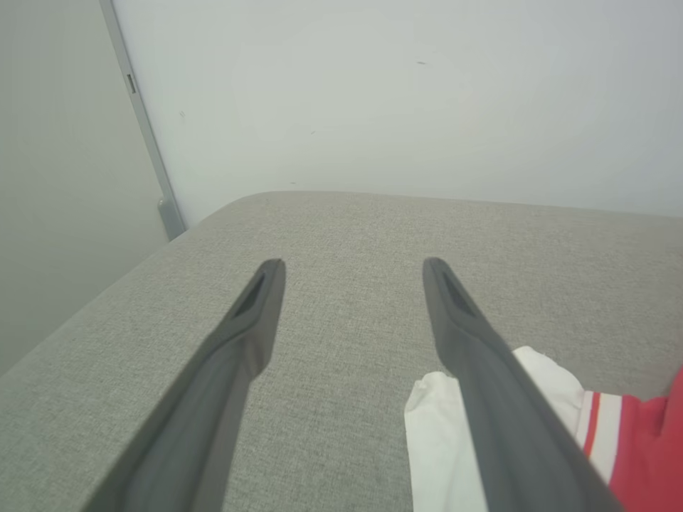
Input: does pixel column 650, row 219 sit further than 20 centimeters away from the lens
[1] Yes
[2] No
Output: 1
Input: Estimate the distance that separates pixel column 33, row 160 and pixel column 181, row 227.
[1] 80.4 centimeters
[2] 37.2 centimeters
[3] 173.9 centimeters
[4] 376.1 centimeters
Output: 2
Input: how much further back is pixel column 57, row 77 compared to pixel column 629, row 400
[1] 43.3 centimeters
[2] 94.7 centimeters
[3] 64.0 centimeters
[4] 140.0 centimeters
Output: 1
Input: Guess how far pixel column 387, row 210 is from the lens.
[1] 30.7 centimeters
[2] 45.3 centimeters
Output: 2
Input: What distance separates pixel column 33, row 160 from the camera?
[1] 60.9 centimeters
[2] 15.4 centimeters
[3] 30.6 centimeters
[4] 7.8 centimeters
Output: 1
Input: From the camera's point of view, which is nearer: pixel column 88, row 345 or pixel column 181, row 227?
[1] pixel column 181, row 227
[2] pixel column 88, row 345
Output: 2
